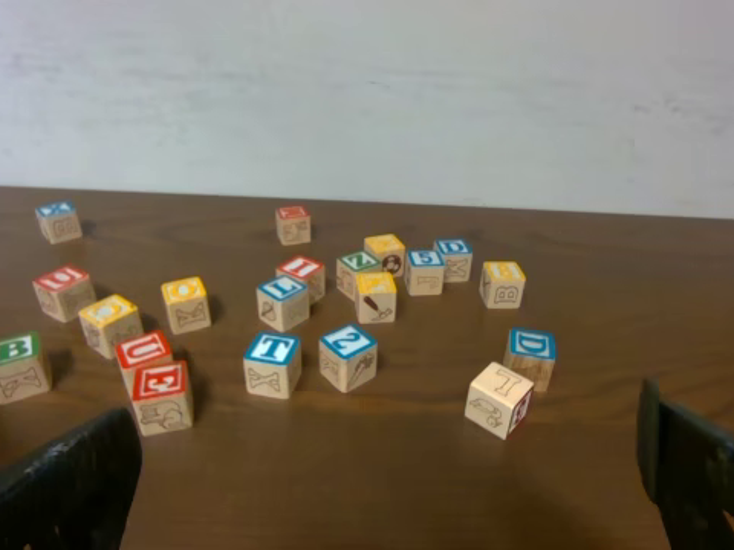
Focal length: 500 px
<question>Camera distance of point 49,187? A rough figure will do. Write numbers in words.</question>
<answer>sixty-three centimetres</answer>
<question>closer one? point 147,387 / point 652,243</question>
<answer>point 147,387</answer>
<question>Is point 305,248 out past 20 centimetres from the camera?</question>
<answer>yes</answer>
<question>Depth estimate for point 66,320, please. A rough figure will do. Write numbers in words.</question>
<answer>forty centimetres</answer>
